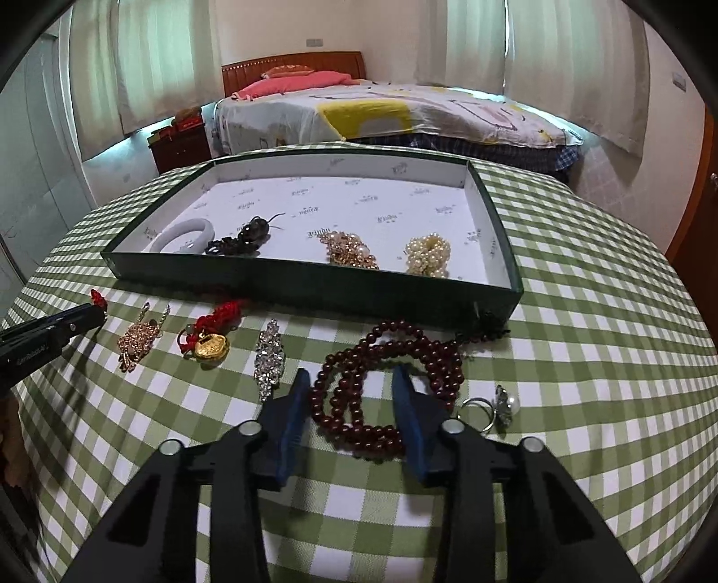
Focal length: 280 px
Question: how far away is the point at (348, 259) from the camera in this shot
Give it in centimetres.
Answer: 17.6cm

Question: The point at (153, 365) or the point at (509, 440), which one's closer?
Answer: The point at (509, 440)

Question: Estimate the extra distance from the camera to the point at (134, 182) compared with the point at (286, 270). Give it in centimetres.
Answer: 155.2cm

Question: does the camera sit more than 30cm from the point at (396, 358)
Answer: No

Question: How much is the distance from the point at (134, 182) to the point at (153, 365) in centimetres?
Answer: 263.6cm

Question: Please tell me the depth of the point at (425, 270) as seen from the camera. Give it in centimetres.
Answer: 16.0cm

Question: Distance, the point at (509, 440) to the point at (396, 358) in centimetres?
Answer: 7.1cm

